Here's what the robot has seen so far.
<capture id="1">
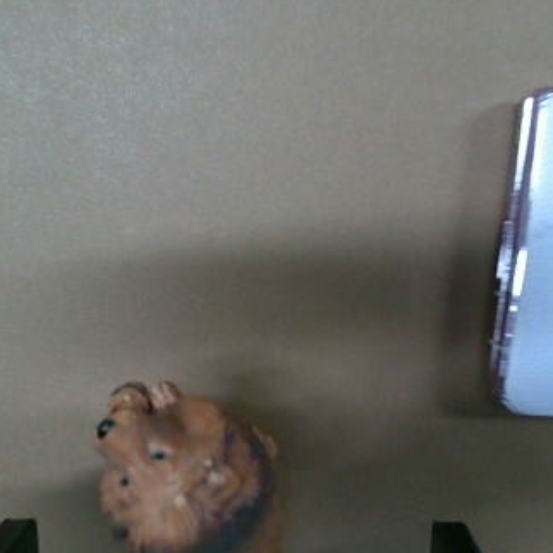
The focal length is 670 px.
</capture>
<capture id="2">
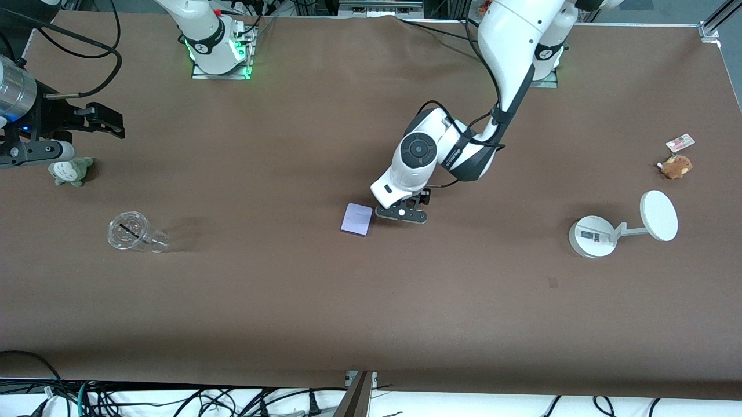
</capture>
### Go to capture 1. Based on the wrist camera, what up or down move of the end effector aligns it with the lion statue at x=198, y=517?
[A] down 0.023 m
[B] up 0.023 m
[B] up 0.023 m

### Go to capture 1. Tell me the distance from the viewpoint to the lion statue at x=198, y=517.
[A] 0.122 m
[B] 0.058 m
[A] 0.122 m

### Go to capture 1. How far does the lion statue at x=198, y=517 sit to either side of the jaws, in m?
Left 0.004 m.

